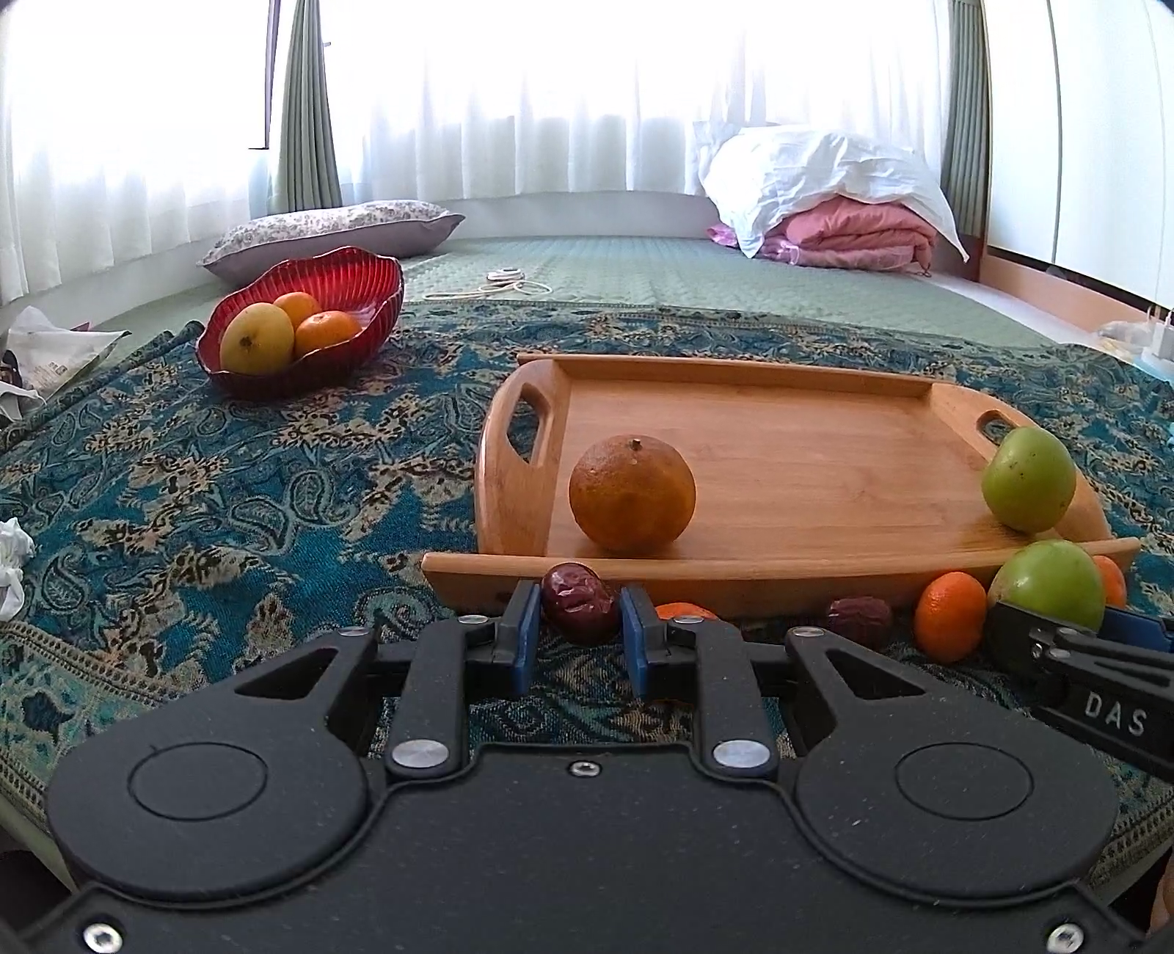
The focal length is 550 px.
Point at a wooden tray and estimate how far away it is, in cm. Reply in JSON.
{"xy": [808, 456], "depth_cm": 31.5}
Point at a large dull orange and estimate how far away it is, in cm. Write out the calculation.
Position in the image: (632, 493)
Edge pixels: (568, 496), (696, 496)
Apparent size = 696 - 568 = 128 px
Real size ≈ 5.3 cm
Depth = focal length * real size / apparent size = 550 * 5.3 / 128 = 22.8 cm
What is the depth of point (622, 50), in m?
1.346
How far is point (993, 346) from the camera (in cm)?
64.8
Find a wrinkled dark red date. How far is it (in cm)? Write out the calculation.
Position in the image: (578, 607)
Edge pixels: (556, 629), (602, 582)
Apparent size = sqrt((602 - 556)^2 + (629 - 582)^2) = 66 px
Real size ≈ 1.7 cm
Depth = focal length * real size / apparent size = 550 * 1.7 / 66 = 14.2 cm
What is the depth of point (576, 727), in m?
0.161
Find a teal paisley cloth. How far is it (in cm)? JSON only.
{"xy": [220, 514], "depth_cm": 26.8}
